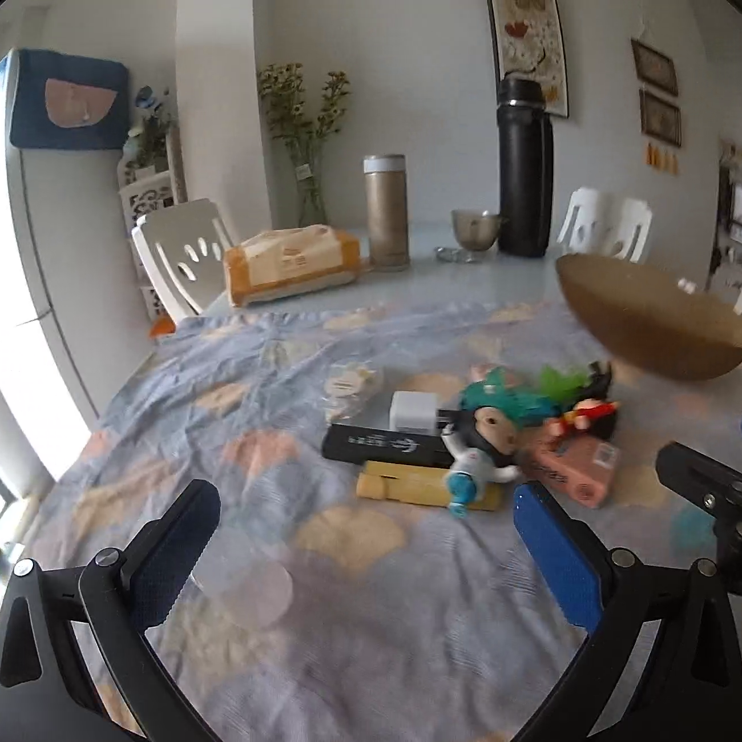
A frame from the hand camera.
Which way must the black flask near (524,172) move to reach the black box near (387,444), left or right?
left
Is the wide brown bowl near (653,337) on the right-hand or left-hand side of the tissue pack in this picture?
right
To be placed on the yellow box near (407,488), does the wide brown bowl near (653,337) have to go down or up in the frame?
down
Is the white charger narrow enough to grasp if the fingers open to 6 centimetres?
yes
Tell me whether the tissue pack has to head closer to the camera or farther from the camera to reach the black box near (387,444).
closer
